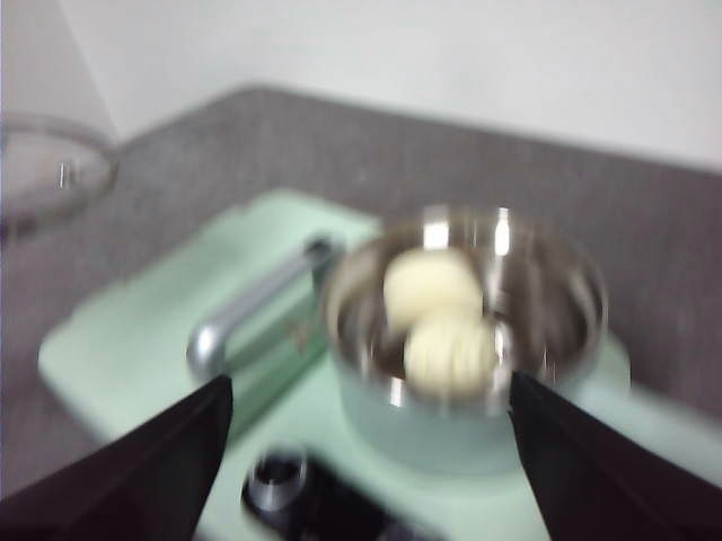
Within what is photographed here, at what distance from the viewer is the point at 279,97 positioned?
93.6 centimetres

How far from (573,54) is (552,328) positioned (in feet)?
1.522

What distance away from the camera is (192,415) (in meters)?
0.099

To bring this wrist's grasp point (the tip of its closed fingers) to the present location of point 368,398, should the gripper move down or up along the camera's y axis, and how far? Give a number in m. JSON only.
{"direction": "down", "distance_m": 0.038}

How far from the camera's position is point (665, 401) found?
375 mm

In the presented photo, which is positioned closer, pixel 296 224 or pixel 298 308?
pixel 298 308

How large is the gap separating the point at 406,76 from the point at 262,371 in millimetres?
599

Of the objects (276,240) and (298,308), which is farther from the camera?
(276,240)

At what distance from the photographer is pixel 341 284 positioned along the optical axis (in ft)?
1.026

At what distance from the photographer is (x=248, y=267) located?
1.348ft

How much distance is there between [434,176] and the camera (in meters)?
0.655

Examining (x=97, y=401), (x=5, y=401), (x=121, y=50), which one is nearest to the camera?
(x=97, y=401)

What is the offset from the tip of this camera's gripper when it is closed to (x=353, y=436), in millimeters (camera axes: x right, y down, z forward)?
(-11, 76, 197)

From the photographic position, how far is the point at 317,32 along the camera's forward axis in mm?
834

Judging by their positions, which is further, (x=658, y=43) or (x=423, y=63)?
(x=423, y=63)

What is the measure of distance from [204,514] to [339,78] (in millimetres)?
739

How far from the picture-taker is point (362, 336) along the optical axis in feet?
1.028

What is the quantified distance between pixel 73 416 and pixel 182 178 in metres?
0.392

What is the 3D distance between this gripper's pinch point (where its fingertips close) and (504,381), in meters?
0.174

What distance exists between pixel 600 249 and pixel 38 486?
0.520 m

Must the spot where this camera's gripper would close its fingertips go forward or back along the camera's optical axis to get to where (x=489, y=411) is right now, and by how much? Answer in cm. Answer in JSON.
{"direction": "forward", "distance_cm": 11.3}

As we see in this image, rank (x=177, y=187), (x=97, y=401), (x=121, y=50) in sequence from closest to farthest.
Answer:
1. (x=97, y=401)
2. (x=177, y=187)
3. (x=121, y=50)

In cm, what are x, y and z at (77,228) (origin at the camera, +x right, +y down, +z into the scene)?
(-37.3, -5.2, 65.1)

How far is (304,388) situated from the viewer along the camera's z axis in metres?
0.352

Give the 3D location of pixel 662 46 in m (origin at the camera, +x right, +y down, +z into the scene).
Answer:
(0.325, -0.248, 0.567)

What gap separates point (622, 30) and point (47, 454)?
2.315ft

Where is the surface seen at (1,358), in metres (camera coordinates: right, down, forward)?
(-0.351, 0.086, 0.485)
